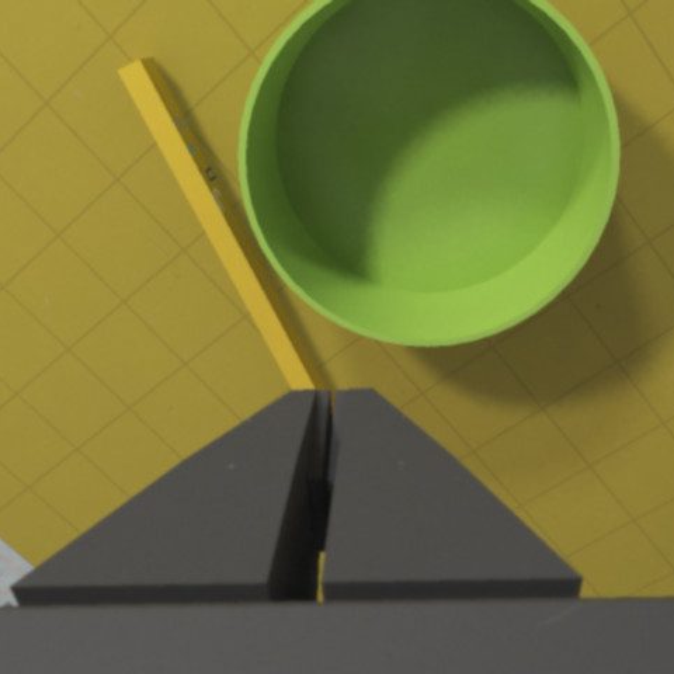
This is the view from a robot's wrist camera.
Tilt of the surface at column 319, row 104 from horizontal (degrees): 0 degrees
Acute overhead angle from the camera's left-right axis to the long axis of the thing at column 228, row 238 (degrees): 65 degrees
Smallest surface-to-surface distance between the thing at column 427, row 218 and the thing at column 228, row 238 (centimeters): 1.9cm
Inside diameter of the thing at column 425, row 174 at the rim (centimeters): 9.8cm
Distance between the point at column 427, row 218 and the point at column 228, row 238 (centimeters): 6.7cm
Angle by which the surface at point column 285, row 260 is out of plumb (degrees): 1 degree
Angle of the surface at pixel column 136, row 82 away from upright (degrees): 90 degrees
